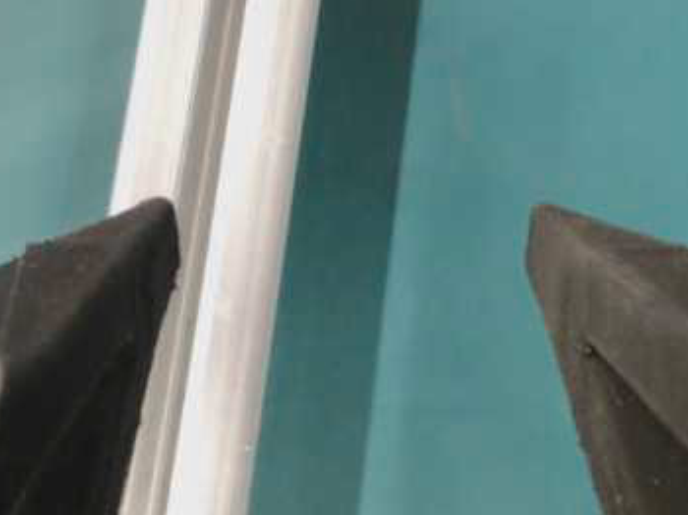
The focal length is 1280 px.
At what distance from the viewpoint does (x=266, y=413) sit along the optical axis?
22.9cm

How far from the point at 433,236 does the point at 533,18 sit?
0.158 feet

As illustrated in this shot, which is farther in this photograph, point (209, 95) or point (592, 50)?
point (592, 50)

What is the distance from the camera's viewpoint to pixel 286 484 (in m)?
0.227

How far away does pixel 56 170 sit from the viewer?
0.754 feet

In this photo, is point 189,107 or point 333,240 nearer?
point 189,107

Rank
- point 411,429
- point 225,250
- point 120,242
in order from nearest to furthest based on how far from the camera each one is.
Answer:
point 120,242
point 225,250
point 411,429

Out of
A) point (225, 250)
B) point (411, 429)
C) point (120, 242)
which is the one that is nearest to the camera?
point (120, 242)

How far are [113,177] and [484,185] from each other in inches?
2.73

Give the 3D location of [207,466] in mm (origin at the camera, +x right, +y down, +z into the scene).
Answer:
(-21, 32, 198)

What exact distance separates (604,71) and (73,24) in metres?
0.102

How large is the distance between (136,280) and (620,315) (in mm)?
53

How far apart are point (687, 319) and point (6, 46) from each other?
0.158 meters

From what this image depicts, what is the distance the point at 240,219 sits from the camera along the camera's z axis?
20.7 centimetres

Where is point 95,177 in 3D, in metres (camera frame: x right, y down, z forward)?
(-0.045, -0.014, 0.231)

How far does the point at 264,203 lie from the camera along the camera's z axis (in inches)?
8.20

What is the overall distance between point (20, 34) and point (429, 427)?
0.341 feet

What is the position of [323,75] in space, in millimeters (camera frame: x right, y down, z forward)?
(-4, -34, 241)

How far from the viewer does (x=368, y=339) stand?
234mm

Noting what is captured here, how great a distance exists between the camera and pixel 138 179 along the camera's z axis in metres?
0.207

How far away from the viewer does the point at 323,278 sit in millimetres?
235

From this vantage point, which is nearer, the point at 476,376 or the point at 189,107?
the point at 189,107

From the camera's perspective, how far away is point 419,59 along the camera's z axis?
24.4cm
